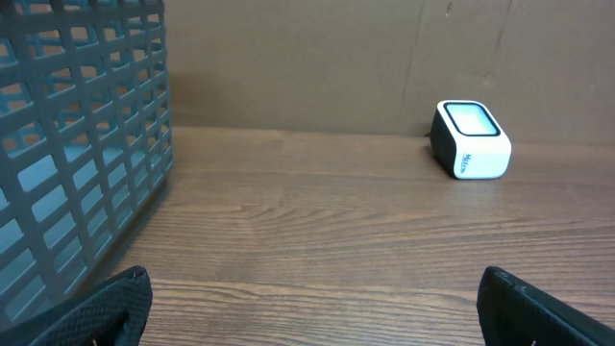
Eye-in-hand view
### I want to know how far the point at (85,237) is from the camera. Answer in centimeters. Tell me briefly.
The camera sees the point at (85,237) at a depth of 23.9cm.

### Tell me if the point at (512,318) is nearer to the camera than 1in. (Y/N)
N

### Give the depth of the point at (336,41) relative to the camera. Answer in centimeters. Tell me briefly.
The distance from the camera to the point at (336,41) is 55.0cm.

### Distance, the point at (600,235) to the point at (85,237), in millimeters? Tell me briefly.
The distance separating the point at (600,235) and the point at (85,237) is roughly 553mm.

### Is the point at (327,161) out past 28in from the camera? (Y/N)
N

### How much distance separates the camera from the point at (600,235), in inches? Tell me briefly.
The point at (600,235) sits 15.0in from the camera.

